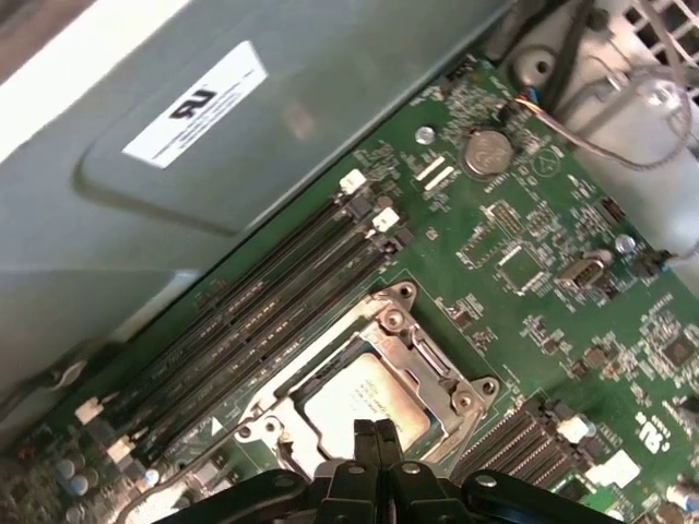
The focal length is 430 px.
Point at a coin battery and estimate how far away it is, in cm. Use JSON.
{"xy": [488, 151], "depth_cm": 18.5}
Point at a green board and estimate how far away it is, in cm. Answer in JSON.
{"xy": [481, 274], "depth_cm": 19.1}
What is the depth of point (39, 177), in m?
0.067
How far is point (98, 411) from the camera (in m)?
0.175
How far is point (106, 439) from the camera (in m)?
0.172
